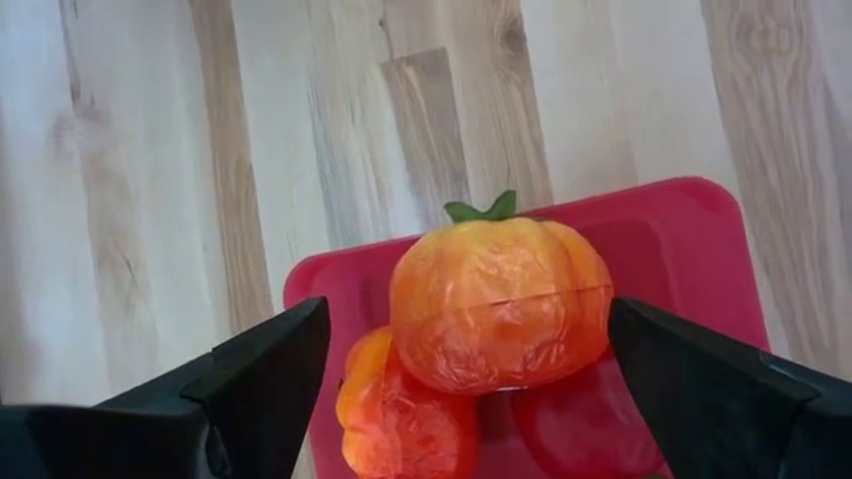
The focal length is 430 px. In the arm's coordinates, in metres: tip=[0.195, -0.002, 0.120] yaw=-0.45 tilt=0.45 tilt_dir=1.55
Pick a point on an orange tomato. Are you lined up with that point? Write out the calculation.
Orange tomato: at (409, 425)
Going straight down, the gripper lands at: (478, 311)
Offset right in the image ~ -0.031 m
Offset up in the image ~ -0.048 m
Image right, in the arm's axes = (cos(yaw), sin(yaw)) = (cos(-0.45), sin(-0.45)) = (0.900, -0.435)
Image up, in the arm's axes = (-sin(yaw), cos(yaw)) = (0.435, 0.900)
Move = offset right * image right + offset up * image up = -0.031 * (0.900, -0.435) + (-0.048) * (0.435, 0.900) = (-0.049, -0.030) m
Goal = tip + move = (0.195, -0.002) + (-0.049, -0.030) = (0.146, -0.032) m
Distance to move = sqrt((-0.049)**2 + (-0.030)**2) = 0.057 m
Lined up (within 0.02 m)? 0.057 >= 0.02, so no
